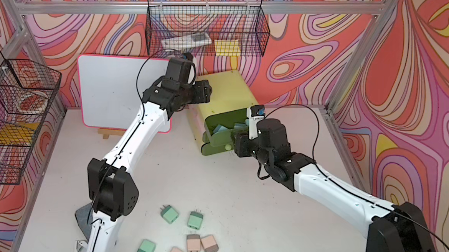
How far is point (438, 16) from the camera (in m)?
0.735
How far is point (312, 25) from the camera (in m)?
0.986
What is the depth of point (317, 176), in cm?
57.4
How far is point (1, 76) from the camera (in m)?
0.812
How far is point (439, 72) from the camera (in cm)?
72.9
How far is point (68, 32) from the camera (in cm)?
99.2
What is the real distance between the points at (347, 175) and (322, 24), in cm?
54.6
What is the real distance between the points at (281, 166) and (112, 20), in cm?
73.3
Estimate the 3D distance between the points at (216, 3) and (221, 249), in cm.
77.2
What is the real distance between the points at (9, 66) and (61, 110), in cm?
40.2
